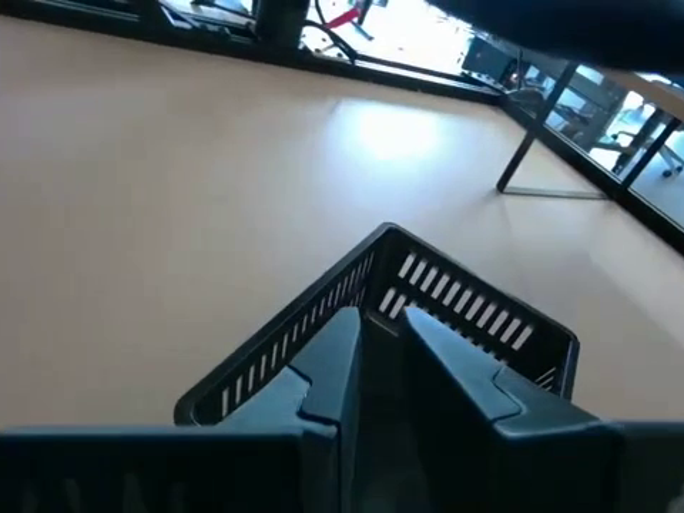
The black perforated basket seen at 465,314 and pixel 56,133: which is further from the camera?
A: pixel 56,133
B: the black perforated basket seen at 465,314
A
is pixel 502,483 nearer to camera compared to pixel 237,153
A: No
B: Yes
B
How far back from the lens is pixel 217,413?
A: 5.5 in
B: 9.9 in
A
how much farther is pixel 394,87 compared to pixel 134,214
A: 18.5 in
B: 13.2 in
B
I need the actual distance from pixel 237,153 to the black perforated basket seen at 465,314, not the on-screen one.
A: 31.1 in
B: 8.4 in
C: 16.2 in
B
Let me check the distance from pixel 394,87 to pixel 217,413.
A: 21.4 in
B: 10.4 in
A
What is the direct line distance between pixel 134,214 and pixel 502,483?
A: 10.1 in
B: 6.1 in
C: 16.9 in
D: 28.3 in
A
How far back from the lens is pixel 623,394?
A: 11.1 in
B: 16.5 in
A
